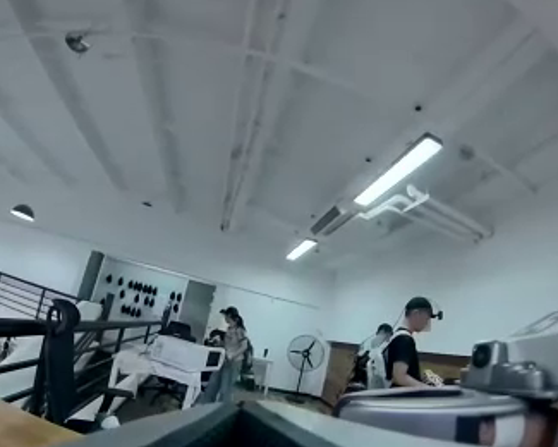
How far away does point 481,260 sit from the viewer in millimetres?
2804

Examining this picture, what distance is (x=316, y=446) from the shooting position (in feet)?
0.186

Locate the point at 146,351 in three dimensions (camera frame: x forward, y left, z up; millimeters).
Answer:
(2122, 1291, -1233)

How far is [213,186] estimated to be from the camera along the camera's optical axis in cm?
470.7

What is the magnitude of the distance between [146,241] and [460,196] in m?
5.682

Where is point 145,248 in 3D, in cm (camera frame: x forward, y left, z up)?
(526.7, 295.5, -47.7)

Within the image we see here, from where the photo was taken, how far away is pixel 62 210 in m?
4.790

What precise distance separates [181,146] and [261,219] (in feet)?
6.971

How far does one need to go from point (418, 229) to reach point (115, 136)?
16.204 ft

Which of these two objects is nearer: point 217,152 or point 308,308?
point 217,152

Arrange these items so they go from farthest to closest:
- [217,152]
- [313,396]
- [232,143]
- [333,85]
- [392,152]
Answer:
1. [313,396]
2. [217,152]
3. [232,143]
4. [392,152]
5. [333,85]

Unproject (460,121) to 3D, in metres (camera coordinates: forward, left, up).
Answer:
(2.047, -1.554, 0.918)

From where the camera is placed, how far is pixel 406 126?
2588 millimetres

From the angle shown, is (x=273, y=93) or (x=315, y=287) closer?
(x=273, y=93)

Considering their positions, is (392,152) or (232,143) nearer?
(392,152)

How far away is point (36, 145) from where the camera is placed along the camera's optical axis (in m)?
3.775

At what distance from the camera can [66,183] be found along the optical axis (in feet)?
16.165

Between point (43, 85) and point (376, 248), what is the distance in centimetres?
586.9

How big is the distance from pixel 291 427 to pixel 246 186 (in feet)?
13.522

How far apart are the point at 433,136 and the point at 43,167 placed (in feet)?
21.620

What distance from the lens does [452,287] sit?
10.083 ft

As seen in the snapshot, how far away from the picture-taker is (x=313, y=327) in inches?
216.50

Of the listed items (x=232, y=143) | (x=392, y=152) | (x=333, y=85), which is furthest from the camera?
(x=232, y=143)
